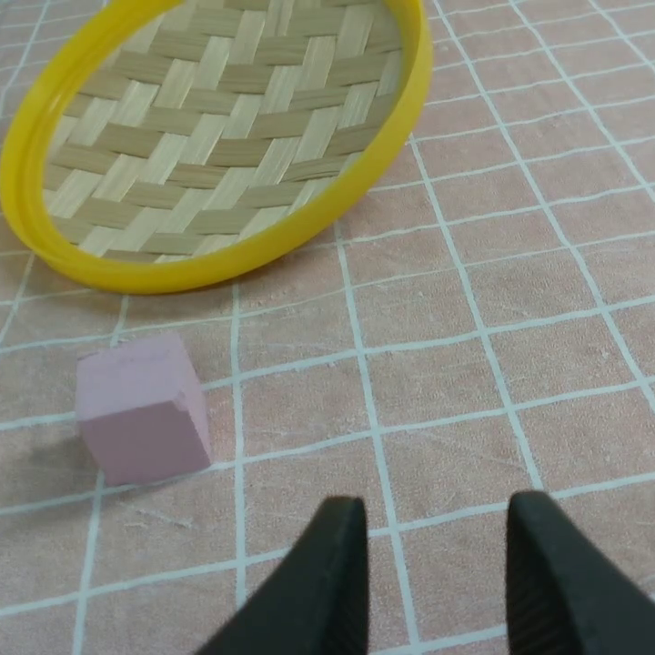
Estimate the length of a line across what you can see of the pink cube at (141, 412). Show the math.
Physical span ≈ 4.8 cm
Opposite edges: (124, 344), (158, 479)
Span in pixels = √((158 − 124)² + (479 − 344)²) = 139 px
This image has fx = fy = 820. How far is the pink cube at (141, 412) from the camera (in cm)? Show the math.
Depth = focal length × physical span ÷ span in pixels = 820 × 4.8 ÷ 139 = 28.3 cm
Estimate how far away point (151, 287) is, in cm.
35.5
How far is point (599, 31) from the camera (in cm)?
51.3
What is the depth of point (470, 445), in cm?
28.0
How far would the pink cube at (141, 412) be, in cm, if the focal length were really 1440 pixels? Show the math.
Depth = focal length × physical span ÷ span in pixels = 1440 × 4.8 ÷ 139 = 49.7 cm
